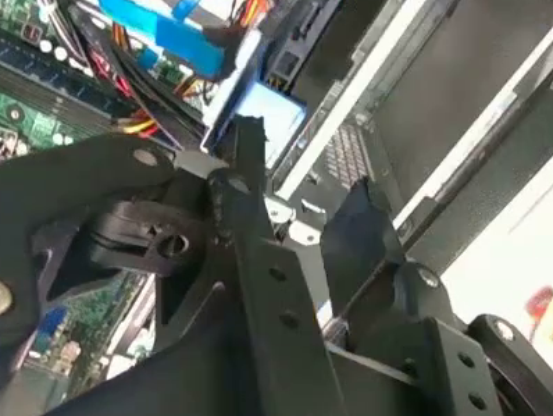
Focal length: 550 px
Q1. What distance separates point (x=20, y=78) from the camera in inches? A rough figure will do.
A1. 12 inches

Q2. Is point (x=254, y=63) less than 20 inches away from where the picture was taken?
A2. yes

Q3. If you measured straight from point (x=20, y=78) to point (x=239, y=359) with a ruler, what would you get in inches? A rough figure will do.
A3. 11 inches

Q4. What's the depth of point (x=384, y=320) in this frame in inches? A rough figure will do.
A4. 4 inches

